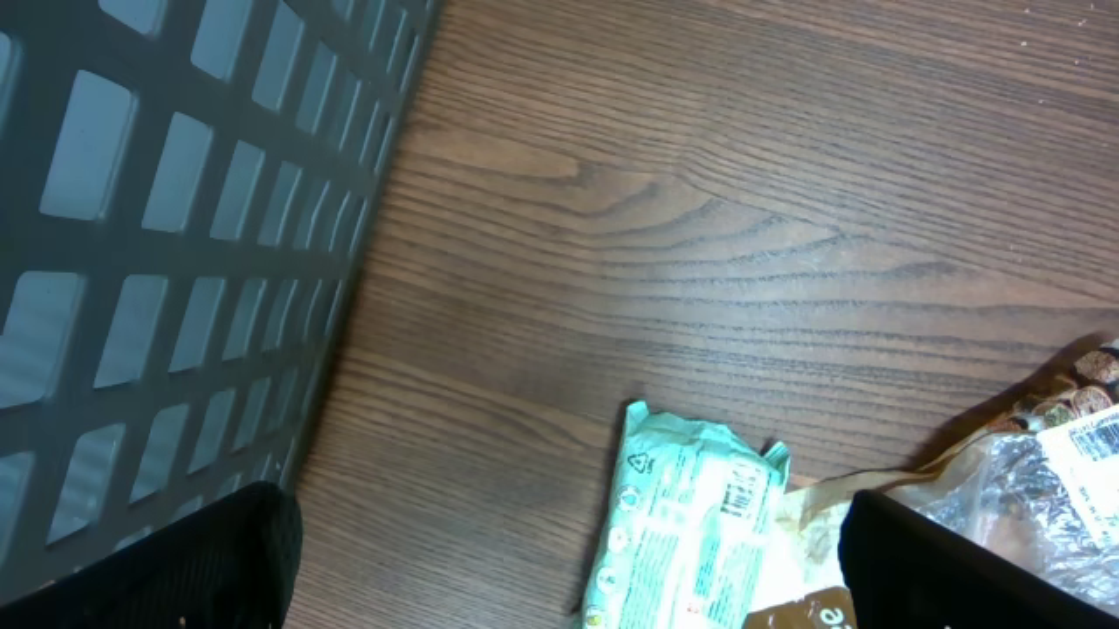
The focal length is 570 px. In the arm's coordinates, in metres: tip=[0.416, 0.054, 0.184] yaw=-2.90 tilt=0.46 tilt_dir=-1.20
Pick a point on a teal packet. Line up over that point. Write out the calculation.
Teal packet: at (696, 490)
Where the gripper would land: (583, 384)
Error right in the image: about 0.053 m
Error up in the image: about -0.044 m
Image right, in the arm's axes = (cos(yaw), sin(yaw)) = (cos(-2.90), sin(-2.90)) = (-0.971, -0.239)
Image up, in the arm's axes = (-sin(yaw), cos(yaw)) = (0.239, -0.971)
Move = error right * image right + error up * image up = 0.053 * (-0.971, -0.239) + (-0.044) * (0.239, -0.971) = (-0.062, 0.030) m
Target = tip + move = (0.416, 0.054) + (-0.062, 0.030) = (0.354, 0.084) m
Distance to move = sqrt((-0.062)^2 + 0.030^2) = 0.069 m
Lined up before the move (within 0.02 m)? 0.069 >= 0.02, so no
